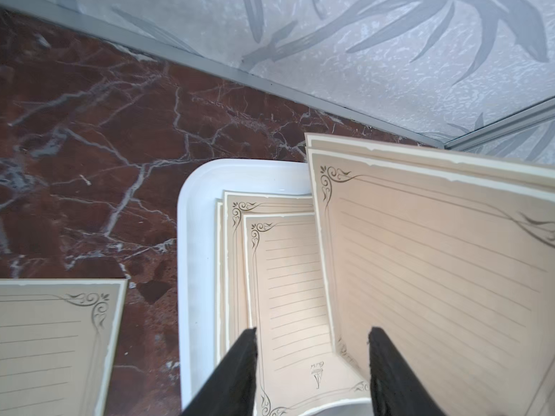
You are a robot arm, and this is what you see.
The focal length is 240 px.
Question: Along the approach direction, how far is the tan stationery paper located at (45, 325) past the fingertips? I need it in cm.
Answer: 8 centimeters.

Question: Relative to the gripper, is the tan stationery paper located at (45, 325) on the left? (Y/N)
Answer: Y.

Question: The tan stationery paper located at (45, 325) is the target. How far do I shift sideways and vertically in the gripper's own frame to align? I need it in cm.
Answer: Left 24 centimeters, down 10 centimeters.

